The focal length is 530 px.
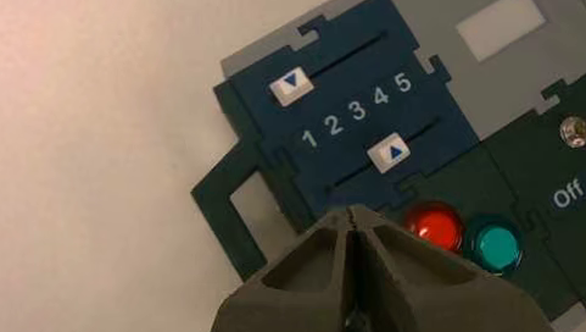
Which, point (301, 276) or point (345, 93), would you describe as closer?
point (301, 276)

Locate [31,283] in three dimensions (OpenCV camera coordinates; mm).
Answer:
(-169, 76, 352)

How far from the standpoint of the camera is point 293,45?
0.28m

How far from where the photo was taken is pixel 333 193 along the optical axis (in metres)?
0.28

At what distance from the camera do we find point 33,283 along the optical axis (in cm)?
35.2

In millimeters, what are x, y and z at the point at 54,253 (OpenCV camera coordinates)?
(-155, 56, 354)

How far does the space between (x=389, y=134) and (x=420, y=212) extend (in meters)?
0.04

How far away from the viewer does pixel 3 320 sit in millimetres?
349

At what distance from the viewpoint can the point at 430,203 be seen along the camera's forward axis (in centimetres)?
27.4

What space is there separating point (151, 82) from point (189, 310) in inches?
6.10

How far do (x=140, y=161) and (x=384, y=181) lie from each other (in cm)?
17.2

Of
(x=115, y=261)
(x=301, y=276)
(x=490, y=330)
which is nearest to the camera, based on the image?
(x=490, y=330)

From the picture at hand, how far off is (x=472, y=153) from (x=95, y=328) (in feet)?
0.85

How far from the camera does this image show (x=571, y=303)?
0.907 ft

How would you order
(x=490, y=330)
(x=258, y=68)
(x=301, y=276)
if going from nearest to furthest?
(x=490, y=330) → (x=301, y=276) → (x=258, y=68)

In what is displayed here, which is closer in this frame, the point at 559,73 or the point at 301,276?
the point at 301,276

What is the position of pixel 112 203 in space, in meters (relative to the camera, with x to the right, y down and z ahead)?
(-0.119, 0.024, 0.358)

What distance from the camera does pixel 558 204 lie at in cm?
28.0

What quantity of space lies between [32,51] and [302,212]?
0.23 metres

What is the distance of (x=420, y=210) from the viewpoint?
0.27 meters

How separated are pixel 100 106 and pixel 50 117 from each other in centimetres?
3.3

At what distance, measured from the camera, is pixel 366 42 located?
28.2 cm

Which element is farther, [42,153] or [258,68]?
[42,153]
